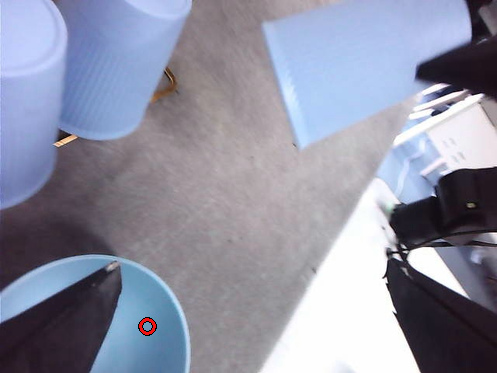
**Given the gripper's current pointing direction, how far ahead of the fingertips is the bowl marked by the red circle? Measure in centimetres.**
10.9

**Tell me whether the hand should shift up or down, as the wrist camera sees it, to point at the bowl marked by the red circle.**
down

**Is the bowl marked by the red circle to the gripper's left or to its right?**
left

